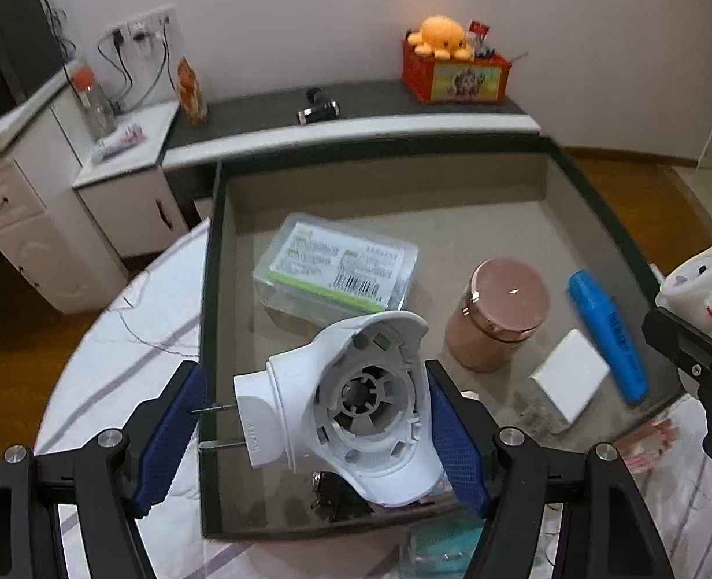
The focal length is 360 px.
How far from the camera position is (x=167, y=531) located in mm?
141

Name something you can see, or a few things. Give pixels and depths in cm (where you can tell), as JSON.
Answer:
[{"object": "white block", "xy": [570, 383], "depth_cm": 17.1}, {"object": "tray", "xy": [208, 296], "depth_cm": 17.0}, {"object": "copper-lidded jar", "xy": [497, 322], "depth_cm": 16.0}, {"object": "clear plastic box", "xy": [336, 267]}, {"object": "blue marker", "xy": [607, 334], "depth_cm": 19.7}]

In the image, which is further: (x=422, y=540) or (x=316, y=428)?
(x=422, y=540)

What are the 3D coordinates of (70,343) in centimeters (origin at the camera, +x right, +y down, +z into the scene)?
(-97.6, 20.4, 93.1)

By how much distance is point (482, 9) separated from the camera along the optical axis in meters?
0.924

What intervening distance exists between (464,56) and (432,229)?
0.937 meters

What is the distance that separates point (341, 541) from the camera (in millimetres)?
149

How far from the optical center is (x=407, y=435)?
0.104 m

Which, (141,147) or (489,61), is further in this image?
(489,61)

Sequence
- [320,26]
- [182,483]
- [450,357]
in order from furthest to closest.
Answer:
[320,26], [450,357], [182,483]

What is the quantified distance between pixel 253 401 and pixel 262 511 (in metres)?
0.109

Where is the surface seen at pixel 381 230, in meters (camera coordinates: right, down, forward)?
(0.019, -0.043, 0.262)

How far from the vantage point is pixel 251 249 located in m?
0.249

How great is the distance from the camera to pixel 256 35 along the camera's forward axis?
888mm

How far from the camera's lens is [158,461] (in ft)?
0.223

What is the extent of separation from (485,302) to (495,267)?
0.075 ft

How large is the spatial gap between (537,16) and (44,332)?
2251 millimetres

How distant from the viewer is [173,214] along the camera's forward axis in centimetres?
95.2
